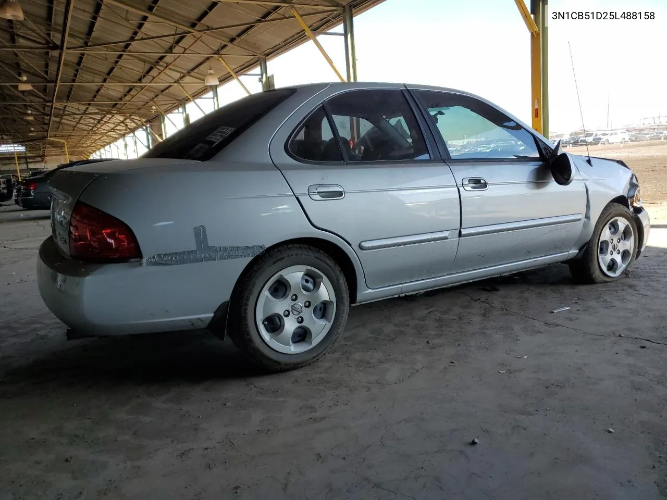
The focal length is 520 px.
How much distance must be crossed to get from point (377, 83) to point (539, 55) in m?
5.54

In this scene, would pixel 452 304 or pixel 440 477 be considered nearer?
pixel 440 477

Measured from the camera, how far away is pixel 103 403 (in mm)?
2455

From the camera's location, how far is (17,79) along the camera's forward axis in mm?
21719

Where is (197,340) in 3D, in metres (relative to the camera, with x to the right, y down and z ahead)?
(-0.87, 0.58, 3.29)

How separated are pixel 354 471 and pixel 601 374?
141 cm

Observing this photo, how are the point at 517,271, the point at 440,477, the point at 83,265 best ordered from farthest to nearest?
the point at 517,271
the point at 83,265
the point at 440,477

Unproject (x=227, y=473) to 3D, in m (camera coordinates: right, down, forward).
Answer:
(-0.38, 0.80, 1.85)

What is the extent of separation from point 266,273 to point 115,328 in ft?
2.37

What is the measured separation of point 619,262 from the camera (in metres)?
4.15

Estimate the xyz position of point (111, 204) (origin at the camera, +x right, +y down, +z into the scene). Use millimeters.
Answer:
(-963, -198, 2244)

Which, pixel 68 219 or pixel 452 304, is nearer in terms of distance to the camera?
pixel 68 219

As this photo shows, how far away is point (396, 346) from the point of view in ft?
9.97

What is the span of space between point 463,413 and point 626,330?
1471mm

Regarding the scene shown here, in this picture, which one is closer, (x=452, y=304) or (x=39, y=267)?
(x=39, y=267)

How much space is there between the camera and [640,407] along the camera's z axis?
2.17m

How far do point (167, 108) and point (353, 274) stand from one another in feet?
90.1

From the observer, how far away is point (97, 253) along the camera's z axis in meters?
2.27

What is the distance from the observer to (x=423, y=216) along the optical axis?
2963mm

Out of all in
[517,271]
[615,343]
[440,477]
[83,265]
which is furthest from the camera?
[517,271]

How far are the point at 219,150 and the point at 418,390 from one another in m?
1.51

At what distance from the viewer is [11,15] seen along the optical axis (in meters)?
9.44

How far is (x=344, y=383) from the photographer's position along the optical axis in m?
2.57
